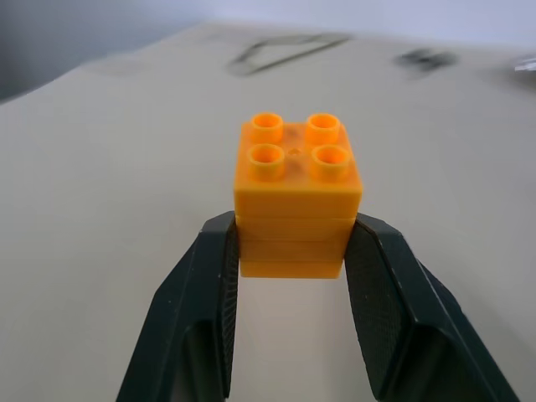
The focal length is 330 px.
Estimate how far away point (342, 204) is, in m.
0.082
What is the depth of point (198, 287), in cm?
6.4
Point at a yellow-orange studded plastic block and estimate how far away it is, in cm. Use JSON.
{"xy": [296, 197], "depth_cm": 8.1}
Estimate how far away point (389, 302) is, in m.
0.064
